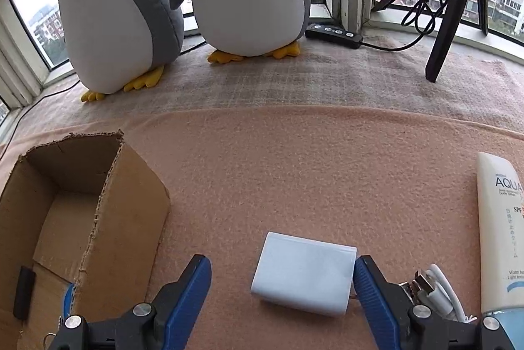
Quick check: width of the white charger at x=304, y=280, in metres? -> Roughly 0.046 metres.
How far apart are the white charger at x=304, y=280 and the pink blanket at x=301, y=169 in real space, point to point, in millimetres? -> About 81 millimetres, straight-line.
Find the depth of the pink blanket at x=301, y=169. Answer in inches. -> The depth is 6.8 inches.
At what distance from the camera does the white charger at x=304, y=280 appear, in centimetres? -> I'd say 11.5 centimetres.
